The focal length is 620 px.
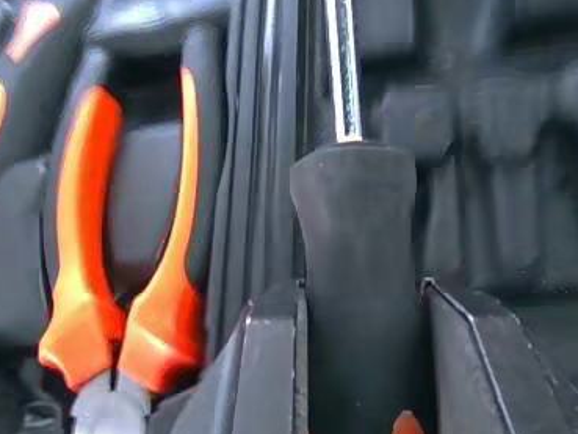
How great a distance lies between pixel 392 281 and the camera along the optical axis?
87mm

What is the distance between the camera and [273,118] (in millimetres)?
152

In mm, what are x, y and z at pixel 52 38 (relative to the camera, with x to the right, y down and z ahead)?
(-74, -56, 201)

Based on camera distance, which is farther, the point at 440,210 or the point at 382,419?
the point at 440,210

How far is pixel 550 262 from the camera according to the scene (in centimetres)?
12.1

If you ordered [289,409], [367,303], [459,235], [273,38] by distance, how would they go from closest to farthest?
[289,409], [367,303], [459,235], [273,38]

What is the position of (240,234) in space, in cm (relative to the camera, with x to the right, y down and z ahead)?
(-1.1, 0.4, 14.2)

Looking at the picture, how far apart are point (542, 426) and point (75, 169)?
13.4 centimetres

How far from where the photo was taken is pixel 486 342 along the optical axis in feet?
0.23

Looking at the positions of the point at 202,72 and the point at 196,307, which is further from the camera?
the point at 202,72

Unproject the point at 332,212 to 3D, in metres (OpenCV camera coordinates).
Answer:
(0.006, -0.001, 0.091)

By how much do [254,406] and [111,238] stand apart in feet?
0.34

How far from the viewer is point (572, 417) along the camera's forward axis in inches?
2.41

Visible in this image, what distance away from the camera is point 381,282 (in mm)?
87

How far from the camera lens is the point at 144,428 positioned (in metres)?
0.13

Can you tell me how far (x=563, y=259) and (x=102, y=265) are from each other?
0.11 m

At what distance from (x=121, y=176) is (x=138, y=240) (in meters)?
0.02

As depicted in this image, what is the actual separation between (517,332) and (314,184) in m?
0.04

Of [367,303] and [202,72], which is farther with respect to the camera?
[202,72]

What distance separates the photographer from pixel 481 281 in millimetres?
125

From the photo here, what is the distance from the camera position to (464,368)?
0.233 feet

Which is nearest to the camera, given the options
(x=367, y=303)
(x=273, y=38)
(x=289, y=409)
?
(x=289, y=409)
